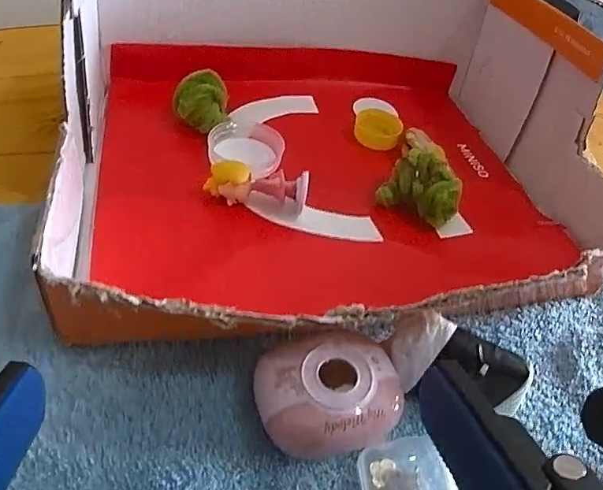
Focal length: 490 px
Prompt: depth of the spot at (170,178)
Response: 9.3 in

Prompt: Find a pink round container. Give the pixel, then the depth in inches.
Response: (329,410), 5.9 in

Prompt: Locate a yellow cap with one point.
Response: (377,130)

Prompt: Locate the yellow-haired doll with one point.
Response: (254,185)

